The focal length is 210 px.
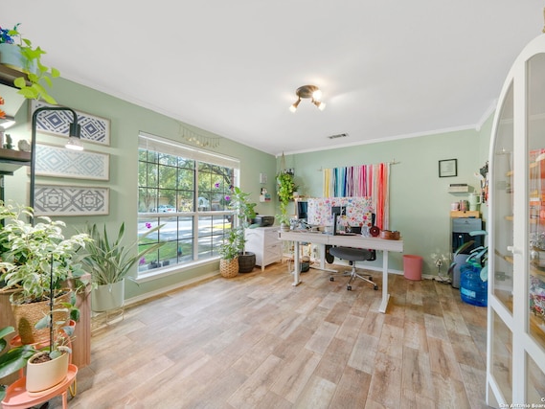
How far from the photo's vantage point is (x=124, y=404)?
1267mm

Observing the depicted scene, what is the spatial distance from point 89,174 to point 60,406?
1.93 meters

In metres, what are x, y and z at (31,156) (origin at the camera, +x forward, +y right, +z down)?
(1.34, -1.53, -0.31)

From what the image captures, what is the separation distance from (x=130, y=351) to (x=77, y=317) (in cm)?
77

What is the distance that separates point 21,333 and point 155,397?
0.83m

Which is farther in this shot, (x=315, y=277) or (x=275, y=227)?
(x=275, y=227)

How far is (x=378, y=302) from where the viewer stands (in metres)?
2.59

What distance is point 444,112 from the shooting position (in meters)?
2.78

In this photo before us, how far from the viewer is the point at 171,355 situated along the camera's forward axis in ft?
5.52

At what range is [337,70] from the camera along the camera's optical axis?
1945 mm

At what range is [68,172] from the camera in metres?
2.11

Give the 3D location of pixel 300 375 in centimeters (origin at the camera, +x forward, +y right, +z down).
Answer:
(148, 20, 122)

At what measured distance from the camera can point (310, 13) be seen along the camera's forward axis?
1384mm

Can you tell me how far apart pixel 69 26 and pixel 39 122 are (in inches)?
38.0

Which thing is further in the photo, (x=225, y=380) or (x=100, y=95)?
(x=100, y=95)

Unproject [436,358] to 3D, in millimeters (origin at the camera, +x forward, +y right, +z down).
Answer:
(1625, 1293, 1215)

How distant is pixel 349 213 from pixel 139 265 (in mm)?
2810

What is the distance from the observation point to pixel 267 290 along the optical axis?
293 cm

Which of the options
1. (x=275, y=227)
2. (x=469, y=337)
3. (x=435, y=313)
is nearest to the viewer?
(x=469, y=337)

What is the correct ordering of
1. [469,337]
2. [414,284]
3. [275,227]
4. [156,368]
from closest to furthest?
[156,368], [469,337], [414,284], [275,227]

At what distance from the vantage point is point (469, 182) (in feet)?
10.5

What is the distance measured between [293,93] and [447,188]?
2.97 m

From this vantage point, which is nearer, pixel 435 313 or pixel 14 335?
pixel 14 335
